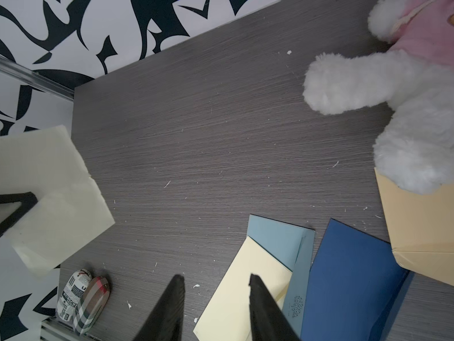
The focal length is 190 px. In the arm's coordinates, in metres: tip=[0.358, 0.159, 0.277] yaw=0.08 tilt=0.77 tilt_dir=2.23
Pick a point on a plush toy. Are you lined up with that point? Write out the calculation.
Plush toy: pixel (437, 77)
Spot straight below the gripper: (293, 230)
Error right in the image ≈ 0.162 m
Error up in the image ≈ 0.165 m
Image right, in the arm's axes = (cos(yaw), sin(yaw)) = (cos(0.08), sin(0.08)) = (0.997, 0.080)
Image up, in the arm's axes = (-sin(yaw), cos(yaw)) = (-0.080, 0.997)
Move = error right * image right + error up * image up = 0.162 * (0.997, 0.080) + 0.165 * (-0.080, 0.997) = (0.148, 0.177) m
Goal = tip + move = (0.358, 0.159) + (0.148, 0.177) = (0.506, 0.336) m
Distance to move = sqrt(0.148^2 + 0.177^2) = 0.231 m
Lined up (within 0.02 m)? 0.231 >= 0.02, so no
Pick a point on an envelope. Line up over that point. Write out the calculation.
Envelope: pixel (446, 227)
Spot straight below the gripper: (293, 230)
Error right in the image ≈ 0.180 m
Error up in the image ≈ 0.015 m
Image right, in the arm's axes = (cos(yaw), sin(yaw)) = (cos(0.08), sin(0.08)) = (0.997, 0.080)
Image up, in the arm's axes = (-sin(yaw), cos(yaw)) = (-0.080, 0.997)
Move = error right * image right + error up * image up = 0.180 * (0.997, 0.080) + 0.015 * (-0.080, 0.997) = (0.178, 0.029) m
Goal = tip + move = (0.358, 0.159) + (0.178, 0.029) = (0.536, 0.188) m
Distance to move = sqrt(0.178^2 + 0.029^2) = 0.180 m
Lined up already (within 0.02 m)? 0.180 >= 0.02, so no
